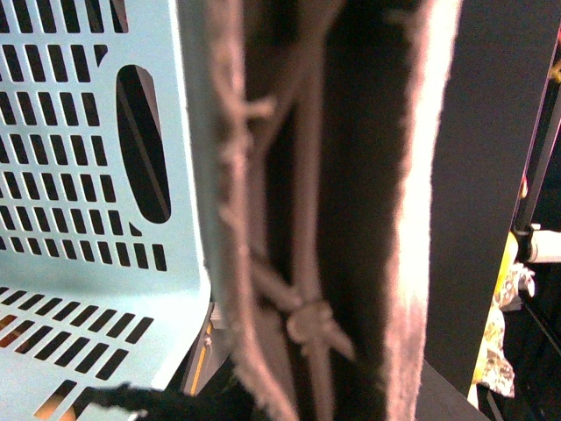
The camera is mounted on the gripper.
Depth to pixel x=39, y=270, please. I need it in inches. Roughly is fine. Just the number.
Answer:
11
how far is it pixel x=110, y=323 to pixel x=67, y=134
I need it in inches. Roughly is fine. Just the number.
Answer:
5
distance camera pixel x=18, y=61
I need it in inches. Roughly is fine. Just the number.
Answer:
9
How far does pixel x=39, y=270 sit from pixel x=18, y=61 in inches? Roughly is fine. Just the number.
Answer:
6
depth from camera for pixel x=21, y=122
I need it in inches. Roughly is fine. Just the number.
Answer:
10
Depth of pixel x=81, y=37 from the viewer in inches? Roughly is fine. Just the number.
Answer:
8
